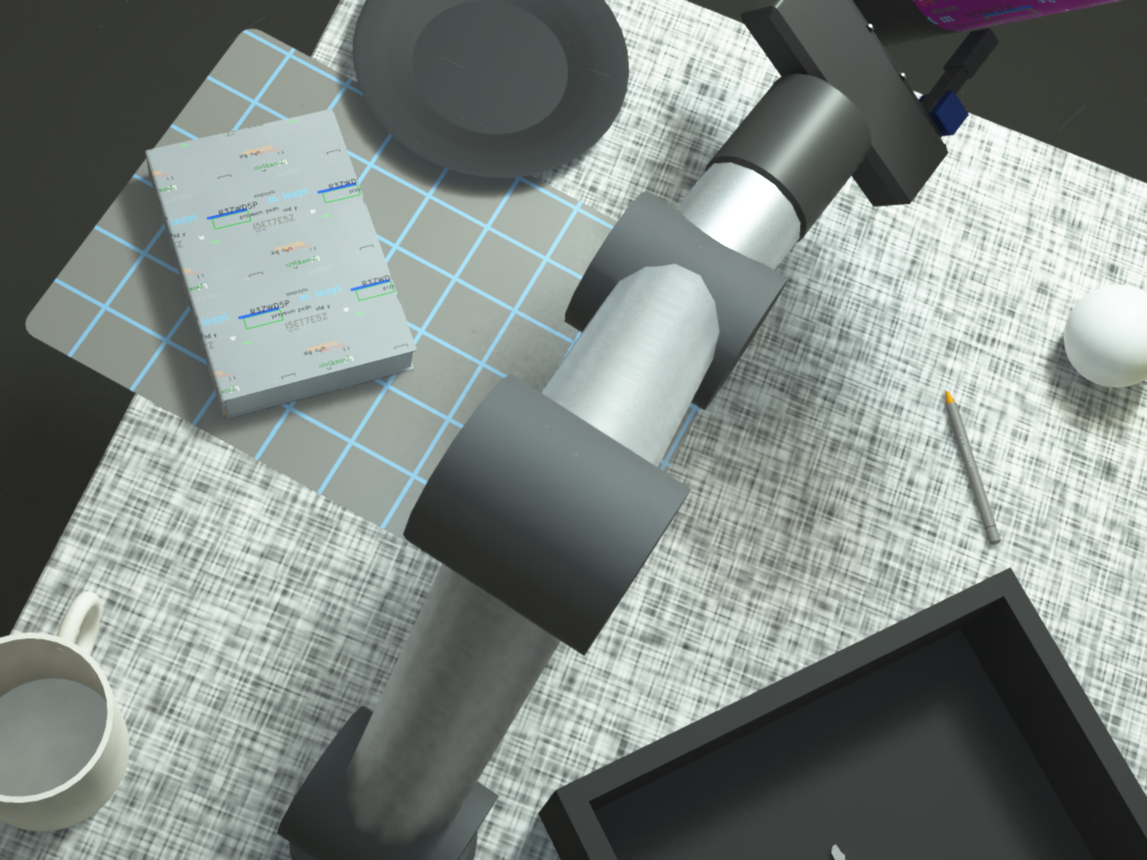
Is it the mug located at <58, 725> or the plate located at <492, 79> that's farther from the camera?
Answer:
The plate.
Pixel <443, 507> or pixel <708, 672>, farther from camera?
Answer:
Pixel <708, 672>.
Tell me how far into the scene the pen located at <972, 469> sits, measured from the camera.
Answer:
43.8 in.
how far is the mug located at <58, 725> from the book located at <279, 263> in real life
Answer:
12.0 in.
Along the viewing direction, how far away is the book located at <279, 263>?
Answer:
42.1 in.
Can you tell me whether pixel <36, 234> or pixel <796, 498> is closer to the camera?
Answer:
Pixel <796, 498>.
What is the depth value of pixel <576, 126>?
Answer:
45.6 in.
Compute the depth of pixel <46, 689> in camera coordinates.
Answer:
38.6 in.
